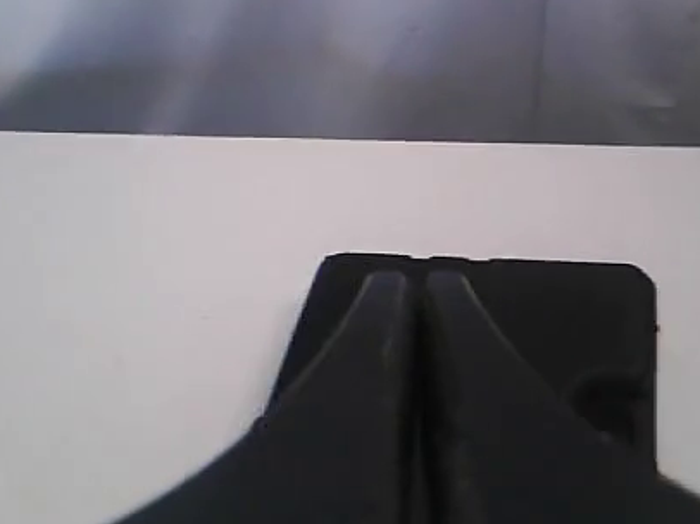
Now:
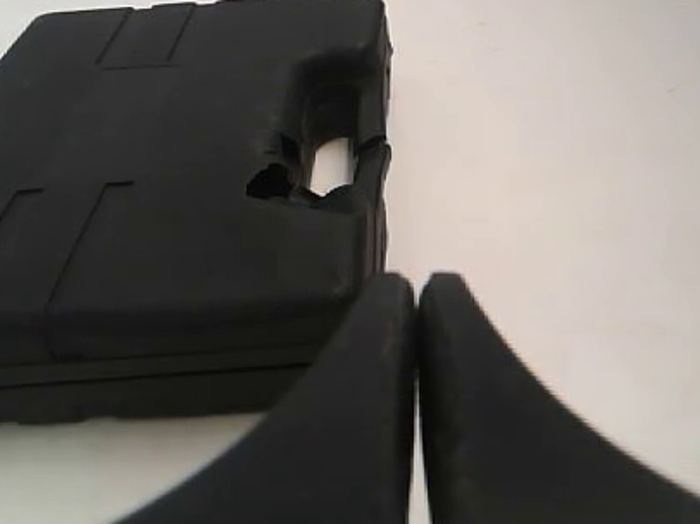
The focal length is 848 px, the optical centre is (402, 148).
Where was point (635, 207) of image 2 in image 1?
out of view
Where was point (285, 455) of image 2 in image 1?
on the gripper
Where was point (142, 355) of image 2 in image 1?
out of view
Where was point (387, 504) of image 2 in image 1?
on the gripper
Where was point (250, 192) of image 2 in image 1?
out of view
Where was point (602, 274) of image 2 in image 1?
out of view
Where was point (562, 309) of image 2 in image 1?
out of view
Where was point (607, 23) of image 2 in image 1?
out of view
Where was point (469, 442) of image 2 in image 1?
on the gripper
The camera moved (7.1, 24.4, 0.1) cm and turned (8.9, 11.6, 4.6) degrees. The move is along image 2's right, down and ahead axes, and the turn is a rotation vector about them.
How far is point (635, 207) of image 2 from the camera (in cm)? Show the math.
Same point in image 1: out of view, so can't triangulate
Depth ≈ 41.5 cm
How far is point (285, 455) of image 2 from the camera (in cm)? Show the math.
Same point in image 1: it moves with the camera, so can't triangulate
Depth ≈ 7.1 cm
